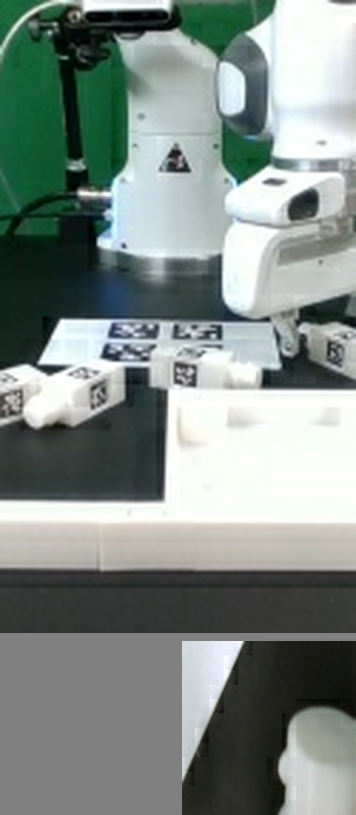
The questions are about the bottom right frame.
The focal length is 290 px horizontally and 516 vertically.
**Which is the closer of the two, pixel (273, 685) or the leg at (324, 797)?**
The leg at (324, 797)

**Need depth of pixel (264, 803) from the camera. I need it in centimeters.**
9.2 centimeters

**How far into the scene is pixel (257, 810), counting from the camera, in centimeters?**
9.3 centimeters

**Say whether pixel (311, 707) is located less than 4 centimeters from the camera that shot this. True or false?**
False

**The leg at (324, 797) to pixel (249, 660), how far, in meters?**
0.034 meters

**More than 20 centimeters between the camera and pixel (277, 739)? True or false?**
False

